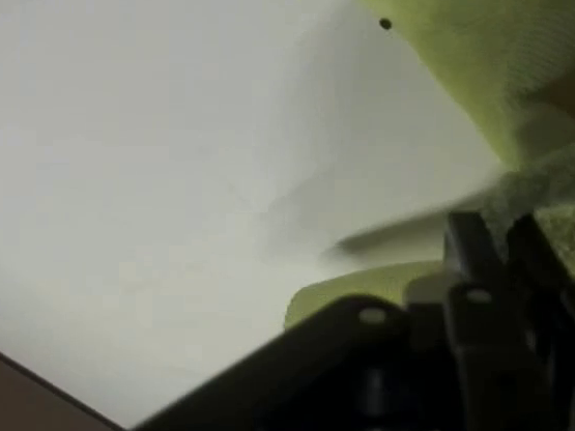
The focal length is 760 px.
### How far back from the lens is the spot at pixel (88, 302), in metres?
0.381 m

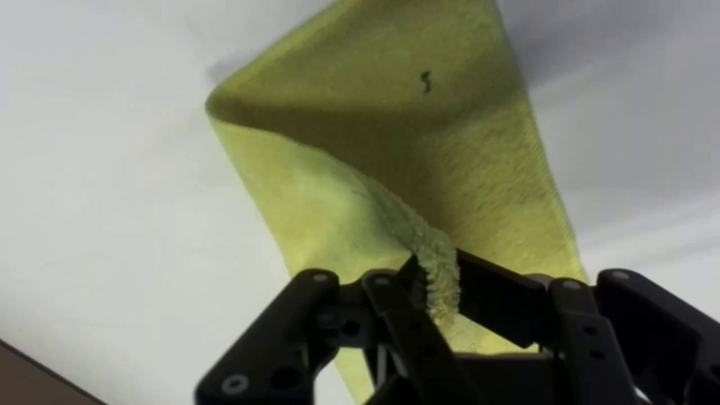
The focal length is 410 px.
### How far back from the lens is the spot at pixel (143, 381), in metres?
0.361 m

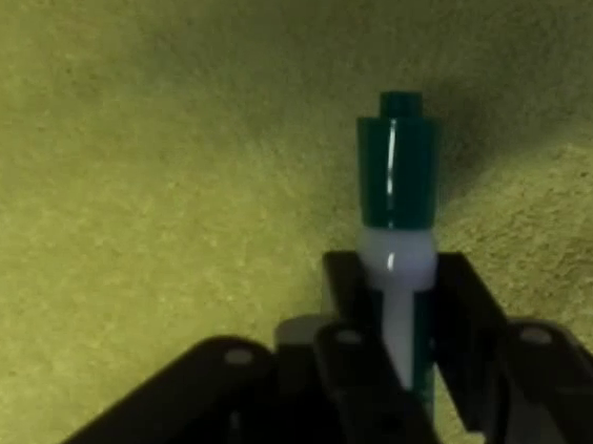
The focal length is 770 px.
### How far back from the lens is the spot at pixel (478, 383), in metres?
0.140 m

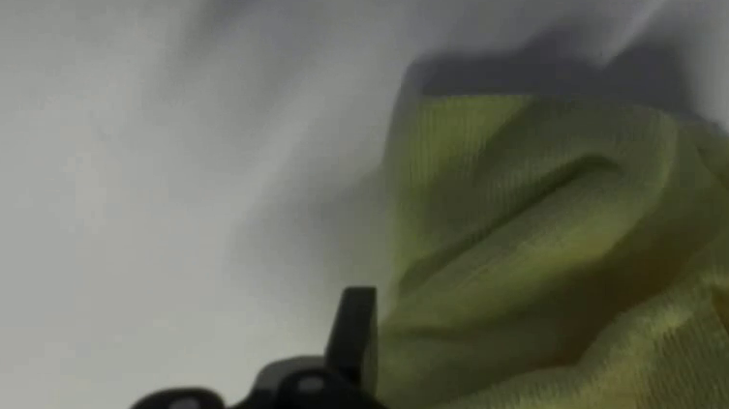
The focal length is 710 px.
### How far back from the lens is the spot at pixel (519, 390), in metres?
0.171 m

